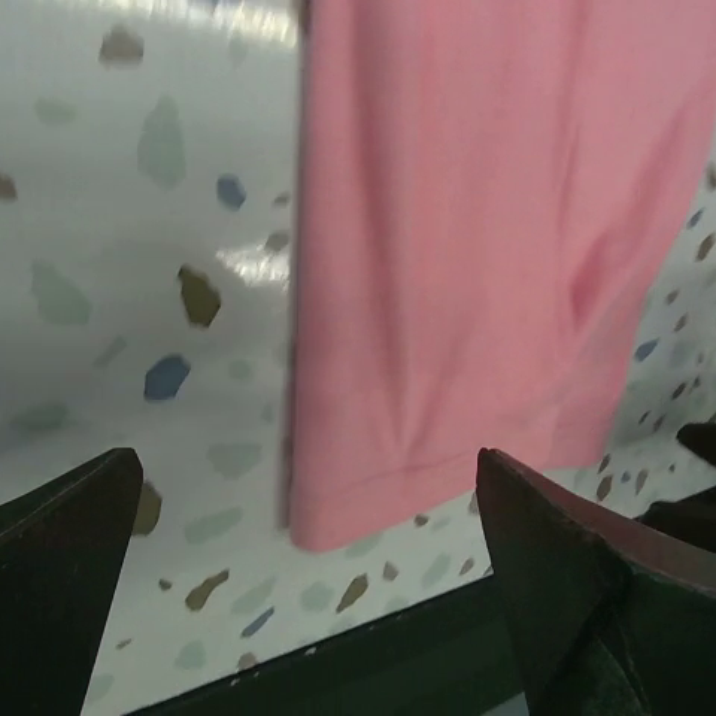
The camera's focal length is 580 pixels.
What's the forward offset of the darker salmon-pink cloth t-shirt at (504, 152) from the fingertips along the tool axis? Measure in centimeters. approximately 11.1 cm
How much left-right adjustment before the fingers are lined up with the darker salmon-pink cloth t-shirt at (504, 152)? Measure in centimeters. 6.8 cm right
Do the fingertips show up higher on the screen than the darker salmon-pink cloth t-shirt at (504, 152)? no
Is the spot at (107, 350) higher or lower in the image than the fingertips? higher
